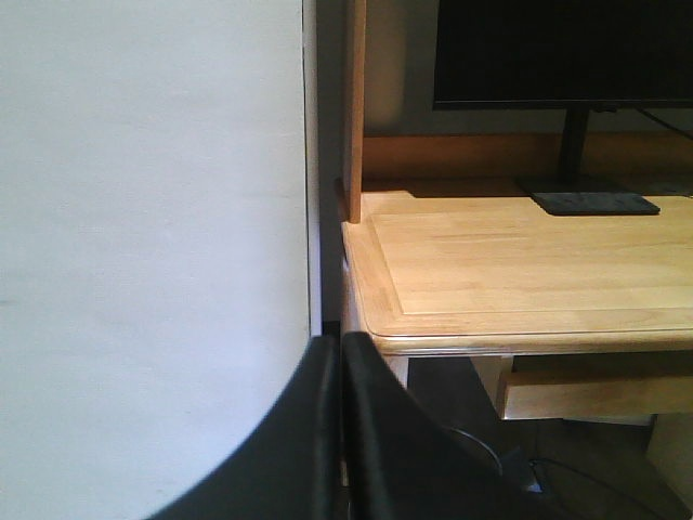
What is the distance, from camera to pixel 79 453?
0.927 metres

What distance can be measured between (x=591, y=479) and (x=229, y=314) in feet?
3.318

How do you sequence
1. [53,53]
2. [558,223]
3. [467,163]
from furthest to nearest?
[467,163]
[558,223]
[53,53]

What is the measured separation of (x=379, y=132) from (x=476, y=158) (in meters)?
0.186

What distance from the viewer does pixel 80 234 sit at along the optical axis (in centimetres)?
77.6

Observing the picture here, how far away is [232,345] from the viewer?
863 mm

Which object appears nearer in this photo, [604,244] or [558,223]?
[604,244]

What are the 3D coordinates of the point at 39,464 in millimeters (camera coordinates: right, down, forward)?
(-509, 392, 932)

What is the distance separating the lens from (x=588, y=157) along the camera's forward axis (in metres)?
1.006

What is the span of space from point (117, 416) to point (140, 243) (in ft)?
1.059

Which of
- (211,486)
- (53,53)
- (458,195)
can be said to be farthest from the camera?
(458,195)

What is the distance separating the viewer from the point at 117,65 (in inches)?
27.00

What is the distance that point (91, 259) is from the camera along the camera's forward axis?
0.792 metres

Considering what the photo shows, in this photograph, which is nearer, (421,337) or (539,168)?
(421,337)

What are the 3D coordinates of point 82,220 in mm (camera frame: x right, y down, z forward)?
(-358, -23, 768)

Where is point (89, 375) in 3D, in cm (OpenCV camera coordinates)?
(-39.4, 22.3, 86.8)

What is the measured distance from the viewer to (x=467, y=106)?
0.811 meters

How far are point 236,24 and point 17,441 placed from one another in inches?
30.56

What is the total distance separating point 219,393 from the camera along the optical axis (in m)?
0.898

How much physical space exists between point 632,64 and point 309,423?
90.5 cm

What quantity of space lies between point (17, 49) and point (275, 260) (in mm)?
429

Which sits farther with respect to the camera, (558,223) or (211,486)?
(558,223)

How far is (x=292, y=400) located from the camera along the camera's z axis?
0.089m
